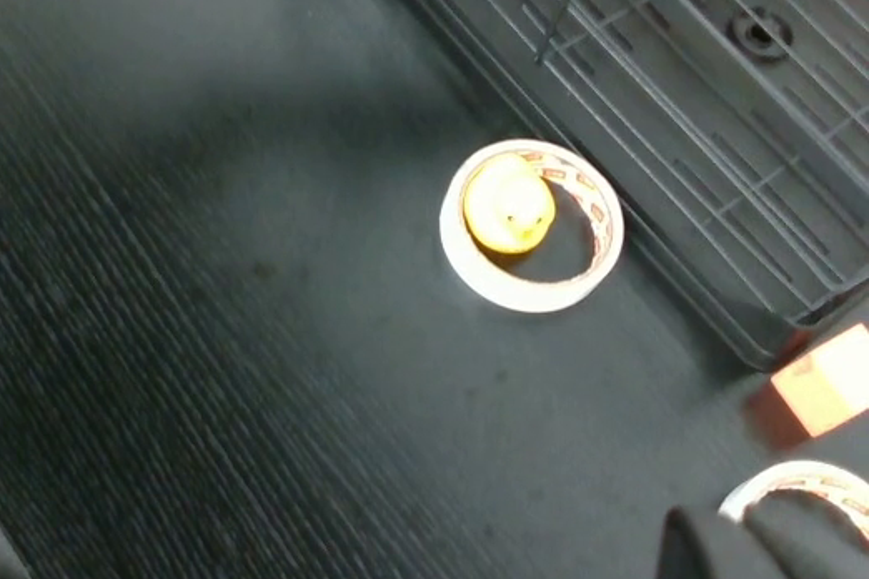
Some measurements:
Q1. Would you mind estimating how wide the tape roll at column 556, row 163 is? Reply in plain English.
A1. Around 9.1 cm, I'd say.

